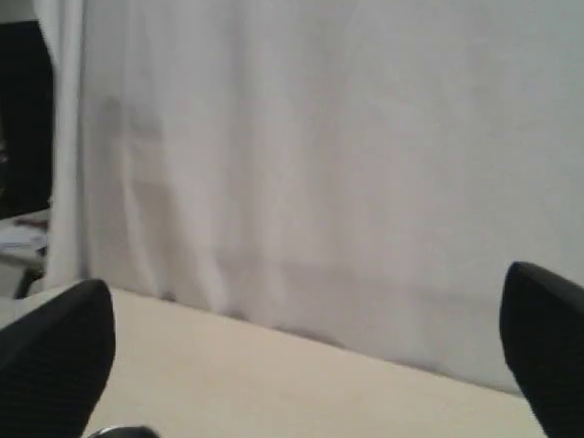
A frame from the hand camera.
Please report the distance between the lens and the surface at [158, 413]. around 59.3 cm
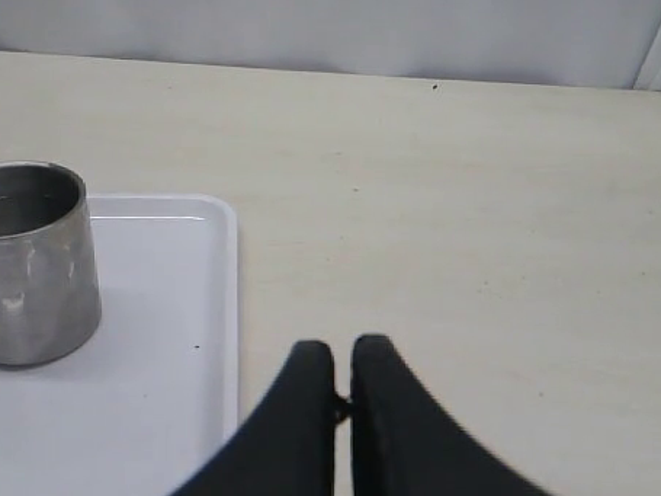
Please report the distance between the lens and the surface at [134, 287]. around 42.4 cm
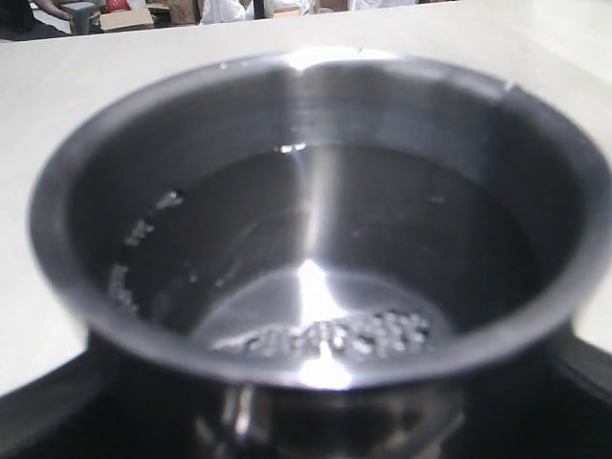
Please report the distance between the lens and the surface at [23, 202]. around 25.0 cm
